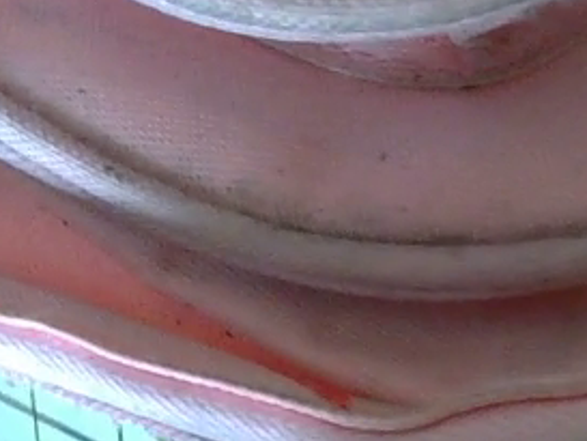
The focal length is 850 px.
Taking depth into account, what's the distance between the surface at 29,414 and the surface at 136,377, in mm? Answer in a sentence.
Measured in 3D, the distance from the surface at 29,414 to the surface at 136,377 is 519 mm.
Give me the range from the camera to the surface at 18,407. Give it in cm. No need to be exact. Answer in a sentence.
The surface at 18,407 sits 57 cm from the camera.
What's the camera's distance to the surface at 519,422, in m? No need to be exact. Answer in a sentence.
Relative to the camera, the surface at 519,422 sits at a depth of 0.07 m.
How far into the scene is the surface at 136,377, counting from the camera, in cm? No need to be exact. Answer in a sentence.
Relative to the camera, the surface at 136,377 sits at a depth of 8 cm.
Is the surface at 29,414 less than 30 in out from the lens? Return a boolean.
True
